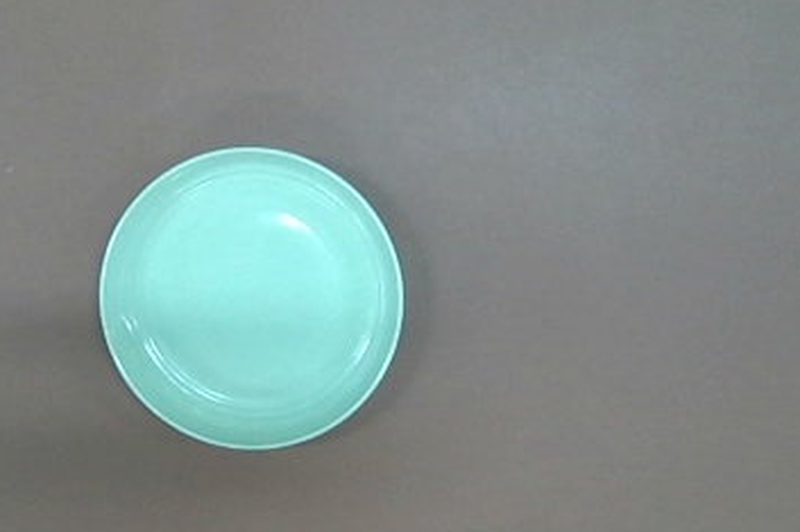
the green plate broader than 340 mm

no

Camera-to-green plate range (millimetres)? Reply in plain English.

The distance between the camera and the green plate comes out to 589 mm.

